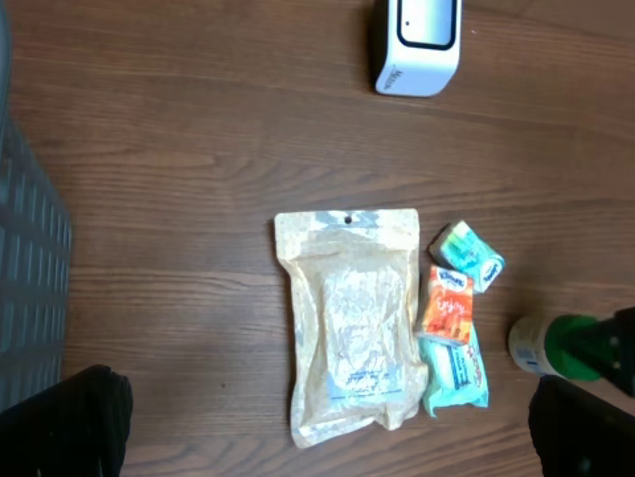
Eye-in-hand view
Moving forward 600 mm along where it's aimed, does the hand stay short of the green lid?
no

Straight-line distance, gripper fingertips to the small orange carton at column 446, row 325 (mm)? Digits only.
366

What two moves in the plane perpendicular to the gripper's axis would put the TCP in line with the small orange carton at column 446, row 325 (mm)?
right by 122; down by 197

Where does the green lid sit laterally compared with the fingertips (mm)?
right by 244

